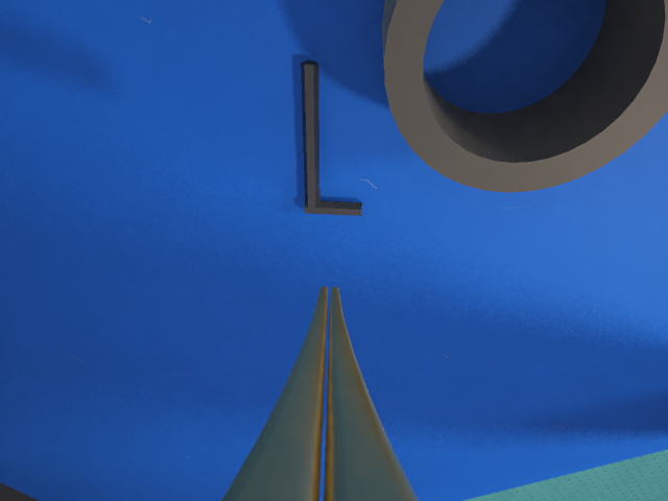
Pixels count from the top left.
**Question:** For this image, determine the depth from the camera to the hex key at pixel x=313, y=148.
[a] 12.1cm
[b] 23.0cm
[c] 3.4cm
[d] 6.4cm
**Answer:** b

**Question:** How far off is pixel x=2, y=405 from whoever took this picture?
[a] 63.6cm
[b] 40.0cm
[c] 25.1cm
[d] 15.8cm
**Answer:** b

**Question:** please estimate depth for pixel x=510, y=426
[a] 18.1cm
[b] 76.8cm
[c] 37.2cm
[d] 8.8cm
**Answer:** c

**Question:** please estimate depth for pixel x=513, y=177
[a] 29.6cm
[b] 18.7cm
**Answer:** b

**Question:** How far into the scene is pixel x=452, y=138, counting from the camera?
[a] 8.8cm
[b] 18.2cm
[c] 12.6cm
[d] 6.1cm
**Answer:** b

